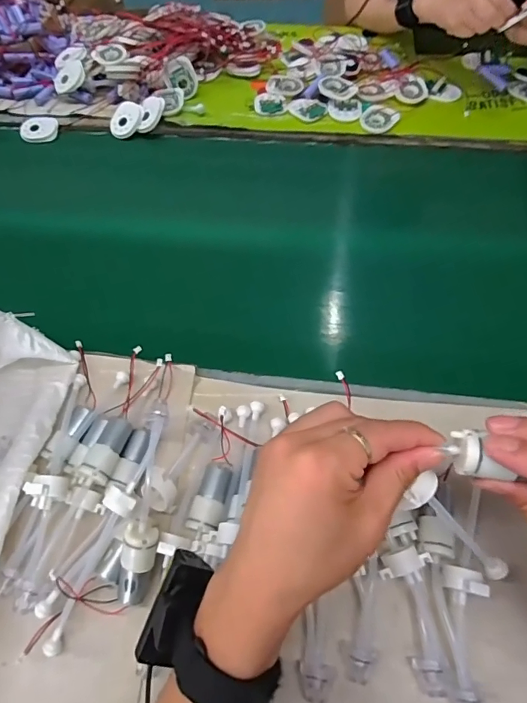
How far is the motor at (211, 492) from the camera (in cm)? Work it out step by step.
Edges: (218, 462), (197, 530)
Actual size ≈ 6.1 cm
Apparent size = √((218 − 197)² + (530 − 462)²) = 71 px
Focal length ≈ 450 px
Depth = focal length × actual size ÷ apparent size = 450 × 6.1 ÷ 71 = 38.7 cm
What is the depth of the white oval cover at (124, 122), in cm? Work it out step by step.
Edges: (135, 103), (116, 138)
Actual size ≈ 6.2 cm
Apparent size = √((135 − 116)² + (138 − 103)²) = 40 px
Depth = focal length × actual size ÷ apparent size = 450 × 6.2 ÷ 40 = 69.8 cm
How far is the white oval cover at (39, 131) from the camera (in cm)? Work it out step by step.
Edges: (19, 130), (58, 130)
Actual size ≈ 6.1 cm
Apparent size = 58 − 19 = 39 px
Depth = focal length × actual size ÷ apparent size = 450 × 6.1 ÷ 39 = 70.4 cm
